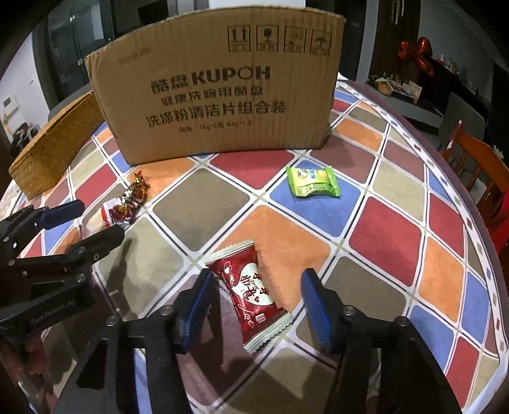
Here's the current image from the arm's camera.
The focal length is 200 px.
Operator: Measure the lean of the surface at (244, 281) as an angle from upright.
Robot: 87 deg
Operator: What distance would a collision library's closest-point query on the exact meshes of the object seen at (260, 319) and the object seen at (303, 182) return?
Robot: 5.9 cm
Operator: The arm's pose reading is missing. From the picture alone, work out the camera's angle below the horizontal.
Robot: 52 deg
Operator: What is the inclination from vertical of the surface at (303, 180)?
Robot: 74 deg
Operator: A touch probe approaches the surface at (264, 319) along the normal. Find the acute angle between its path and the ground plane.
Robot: 60 deg
